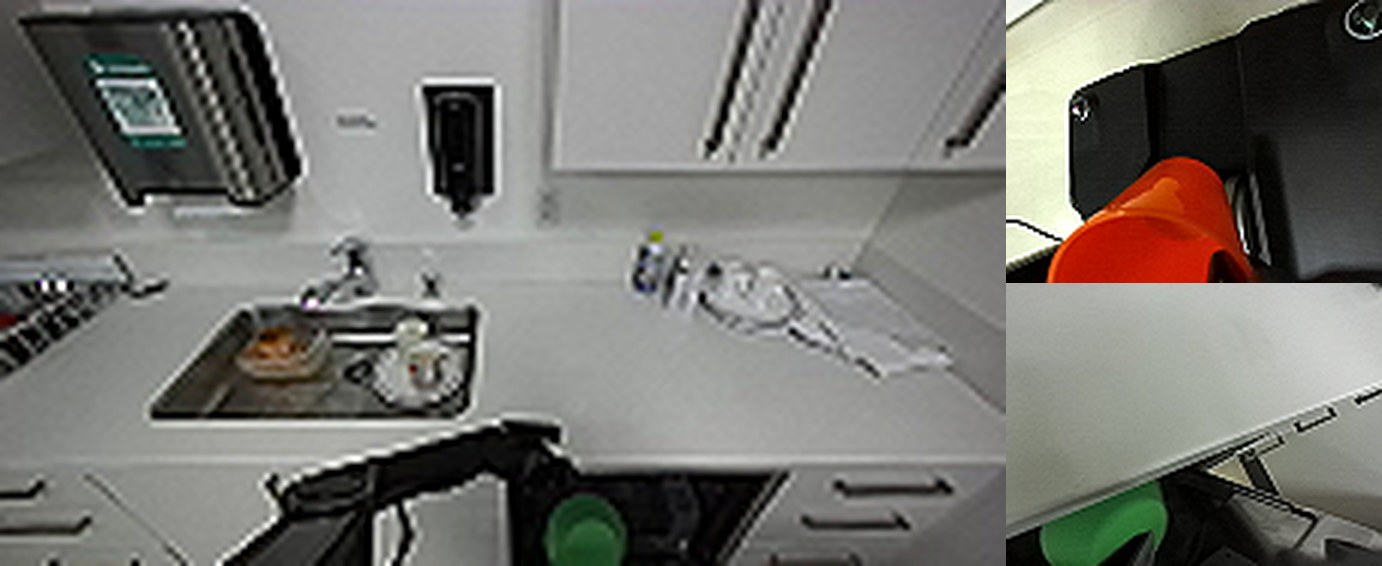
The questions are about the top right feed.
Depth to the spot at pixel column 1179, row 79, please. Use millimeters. About 543 millimeters.
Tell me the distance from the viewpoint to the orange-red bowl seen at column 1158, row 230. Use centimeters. About 17.2 centimeters.
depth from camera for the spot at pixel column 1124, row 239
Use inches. About 6.1 inches.
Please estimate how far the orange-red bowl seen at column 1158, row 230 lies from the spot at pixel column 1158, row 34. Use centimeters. About 76.3 centimeters.
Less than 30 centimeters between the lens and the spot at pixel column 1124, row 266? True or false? True.
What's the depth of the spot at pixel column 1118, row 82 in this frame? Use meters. About 0.564 meters.
